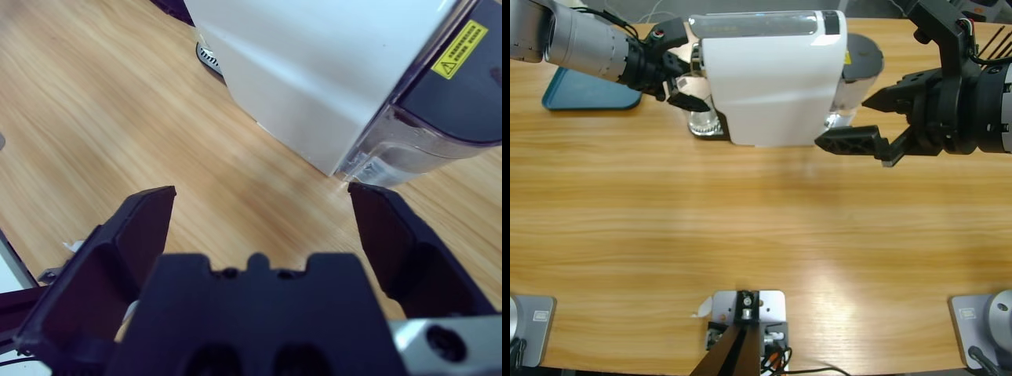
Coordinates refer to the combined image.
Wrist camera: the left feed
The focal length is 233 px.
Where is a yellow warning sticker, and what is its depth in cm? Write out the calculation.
Position in the image: (456, 49)
Opposite edges: (451, 42), (468, 56)
Span in the image = sqrt((468 - 451)^2 + (56 - 42)^2) = 22 px
Real span ≈ 1.3 cm
Depth = focal length * real span / span in the image = 233 * 1.3 / 22 = 13.8 cm
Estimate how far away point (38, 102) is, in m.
0.383
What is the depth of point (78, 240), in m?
0.331
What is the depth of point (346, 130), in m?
0.180
